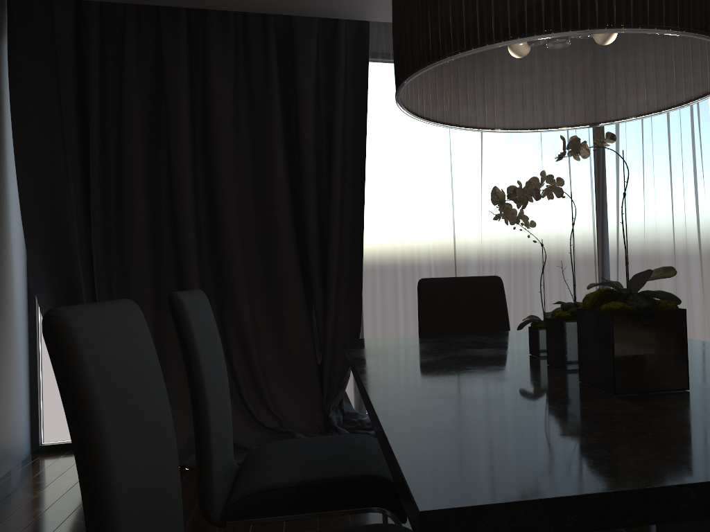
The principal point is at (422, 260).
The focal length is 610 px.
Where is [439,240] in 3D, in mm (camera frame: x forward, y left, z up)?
(4199, -123, 137)

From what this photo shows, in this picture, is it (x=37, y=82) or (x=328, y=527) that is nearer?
(x=328, y=527)

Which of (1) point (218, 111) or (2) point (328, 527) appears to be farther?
(1) point (218, 111)

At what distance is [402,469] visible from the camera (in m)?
0.73

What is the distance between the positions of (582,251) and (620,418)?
145 inches

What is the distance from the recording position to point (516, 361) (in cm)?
154

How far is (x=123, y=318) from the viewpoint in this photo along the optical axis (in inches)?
39.5

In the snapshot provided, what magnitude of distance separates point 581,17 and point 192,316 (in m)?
1.12

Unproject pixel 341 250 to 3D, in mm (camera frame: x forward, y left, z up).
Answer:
(3914, 517, 61)

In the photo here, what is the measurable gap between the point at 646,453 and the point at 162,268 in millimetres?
3325

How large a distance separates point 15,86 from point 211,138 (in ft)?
3.51

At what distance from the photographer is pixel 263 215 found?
3744 mm

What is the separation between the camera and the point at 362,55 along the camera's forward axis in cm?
390

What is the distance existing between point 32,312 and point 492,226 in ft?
9.61

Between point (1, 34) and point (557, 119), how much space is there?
3.20 metres

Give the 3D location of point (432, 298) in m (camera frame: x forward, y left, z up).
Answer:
(2.53, -0.04, -0.16)

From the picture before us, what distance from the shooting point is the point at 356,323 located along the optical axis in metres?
3.88

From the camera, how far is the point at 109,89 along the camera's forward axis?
11.6 ft

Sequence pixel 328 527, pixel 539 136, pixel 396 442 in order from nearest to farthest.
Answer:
pixel 396 442 → pixel 328 527 → pixel 539 136

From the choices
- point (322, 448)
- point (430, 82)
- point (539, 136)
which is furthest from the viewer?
point (539, 136)

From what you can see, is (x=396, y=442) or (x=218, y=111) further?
(x=218, y=111)

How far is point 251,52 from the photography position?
3.73 meters

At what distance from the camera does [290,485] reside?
4.88ft
